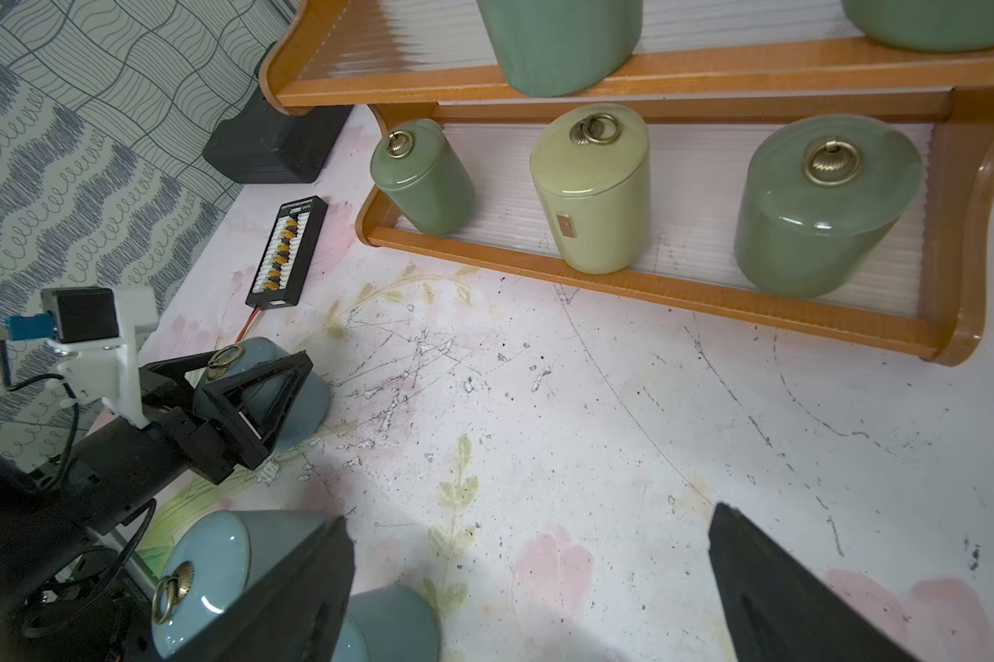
To make the light blue tea canister at pixel column 231, row 547's bounding box enclose the sage green canister at pixel column 834, row 172 as well, do you extend it on the right or left side?
Answer: right
Is it false or true that the sage green canister at pixel column 834, row 172 lies on the side of the light blue tea canister at pixel column 231, row 547 opposite the left?
Answer: true
